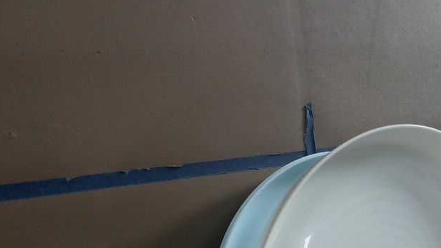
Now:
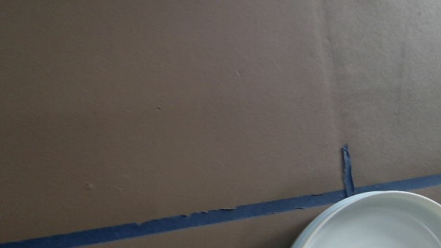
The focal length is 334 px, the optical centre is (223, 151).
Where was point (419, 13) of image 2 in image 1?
out of view
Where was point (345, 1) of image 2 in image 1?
out of view
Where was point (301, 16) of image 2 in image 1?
out of view
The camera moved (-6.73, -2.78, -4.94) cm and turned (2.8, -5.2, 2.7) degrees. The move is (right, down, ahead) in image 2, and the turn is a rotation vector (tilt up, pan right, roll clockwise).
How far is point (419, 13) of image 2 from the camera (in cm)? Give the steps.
Same point in image 1: out of view, so can't triangulate
Depth by eye ≈ 31.4 cm
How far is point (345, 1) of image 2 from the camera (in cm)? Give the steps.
Same point in image 1: out of view, so can't triangulate
Depth by eye ≈ 30.2 cm
